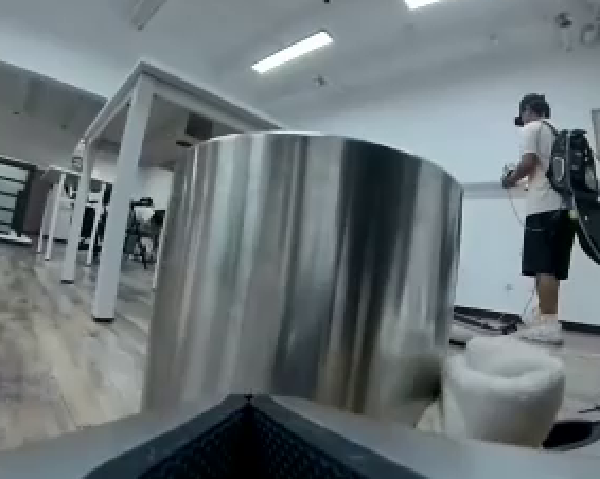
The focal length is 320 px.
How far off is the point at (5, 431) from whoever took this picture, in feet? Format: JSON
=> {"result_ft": 0.7}
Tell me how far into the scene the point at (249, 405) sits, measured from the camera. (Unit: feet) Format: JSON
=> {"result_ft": 0.3}
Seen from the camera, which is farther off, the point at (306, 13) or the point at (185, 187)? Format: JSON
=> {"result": "point at (306, 13)"}
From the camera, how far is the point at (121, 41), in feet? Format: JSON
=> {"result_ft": 11.9}
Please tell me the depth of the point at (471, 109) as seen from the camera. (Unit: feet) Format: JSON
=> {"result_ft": 11.9}
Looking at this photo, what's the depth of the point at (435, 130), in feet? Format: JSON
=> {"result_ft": 12.8}
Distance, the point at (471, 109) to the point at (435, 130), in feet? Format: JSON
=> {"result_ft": 1.7}
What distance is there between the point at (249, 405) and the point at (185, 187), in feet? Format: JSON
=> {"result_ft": 0.5}
